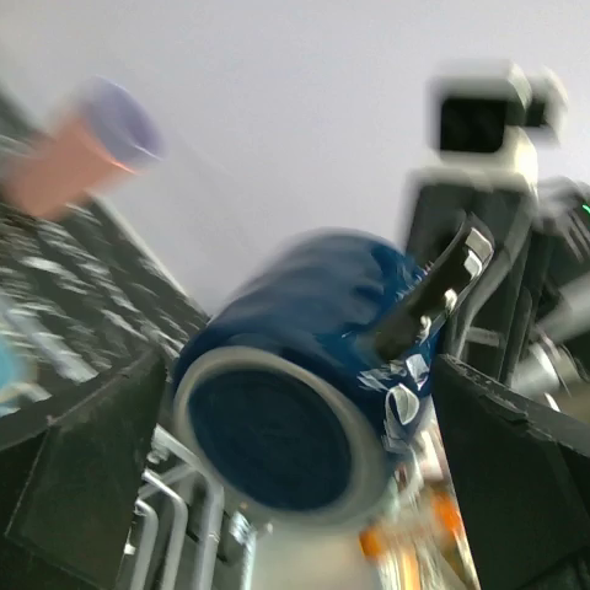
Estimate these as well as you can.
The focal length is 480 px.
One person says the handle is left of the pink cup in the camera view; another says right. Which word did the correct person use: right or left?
right
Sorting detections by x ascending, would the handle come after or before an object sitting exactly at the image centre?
after
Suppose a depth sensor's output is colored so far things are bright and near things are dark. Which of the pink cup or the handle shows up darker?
the handle
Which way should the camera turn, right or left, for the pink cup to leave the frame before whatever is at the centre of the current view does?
right
